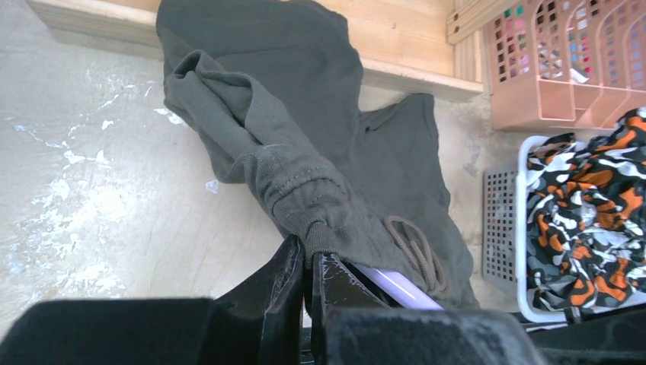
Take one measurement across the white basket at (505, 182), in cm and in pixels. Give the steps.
True size: about 22.7 cm
Edge pixels: (510, 159), (526, 318)
Size in pixels = sqrt((526 - 510)^2 + (318 - 159)^2) = 160 px
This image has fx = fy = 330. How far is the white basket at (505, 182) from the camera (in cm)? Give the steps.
Distance from the camera = focal length * true size / size in pixels = 330 * 22.7 / 160 = 46.8 cm
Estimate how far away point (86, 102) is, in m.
0.357
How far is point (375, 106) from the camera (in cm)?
49.2
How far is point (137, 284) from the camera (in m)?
0.366
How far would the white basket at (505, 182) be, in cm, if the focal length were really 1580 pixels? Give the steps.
Distance from the camera = focal length * true size / size in pixels = 1580 * 22.7 / 160 = 224.2 cm
